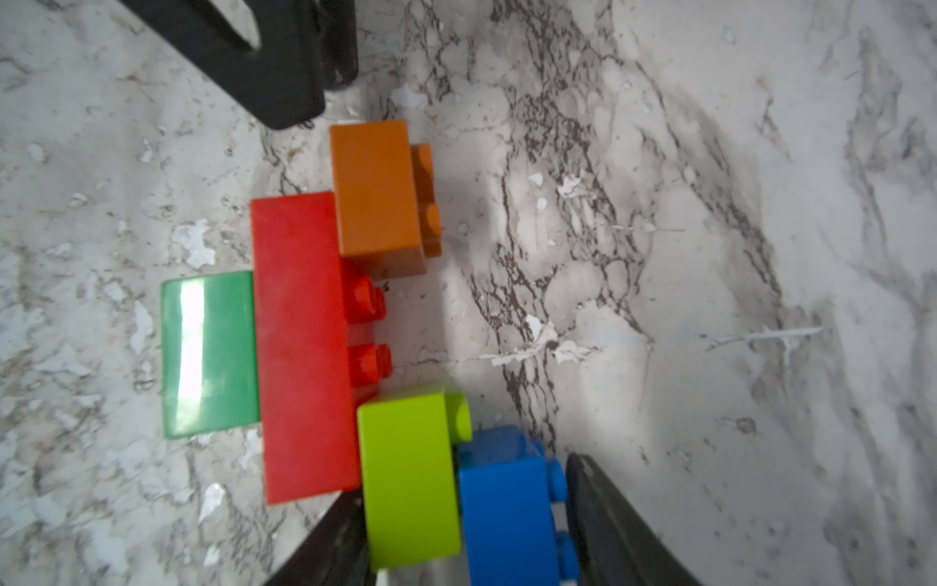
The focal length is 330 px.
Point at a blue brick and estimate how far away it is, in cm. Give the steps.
Position in the image: (512, 481)
Opposite edges: (463, 515), (550, 503)
Size in pixels = √((550 − 463)² + (515 − 503)²) = 88 px
Actual size ≈ 2.0 cm
Depth = focal length × actual size / size in pixels = 330 × 2.0 / 88 = 7.5 cm
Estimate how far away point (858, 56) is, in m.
0.138
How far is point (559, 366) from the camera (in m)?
0.108
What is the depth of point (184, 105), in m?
0.111
